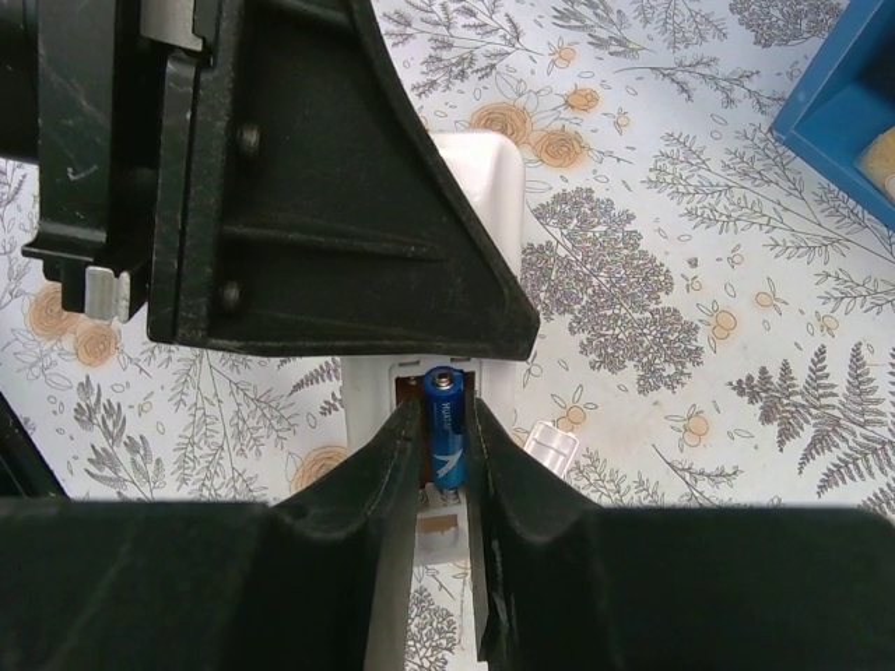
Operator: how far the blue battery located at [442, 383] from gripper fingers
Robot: About 0.012 metres
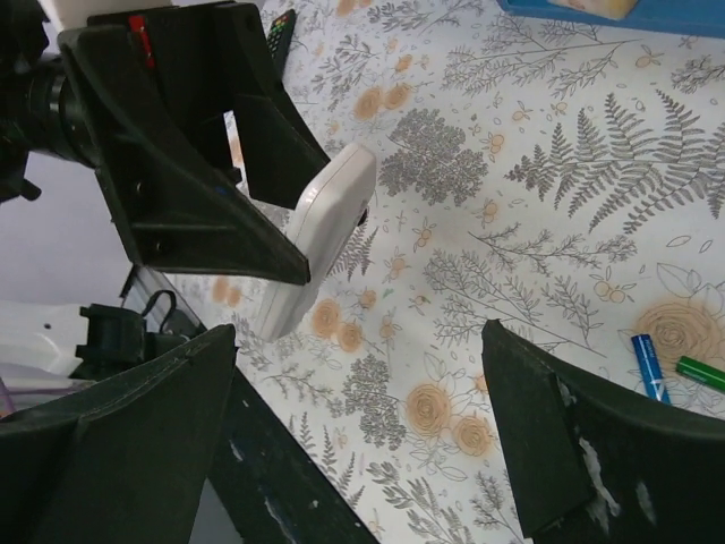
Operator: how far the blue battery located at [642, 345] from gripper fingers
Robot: About 0.192 metres
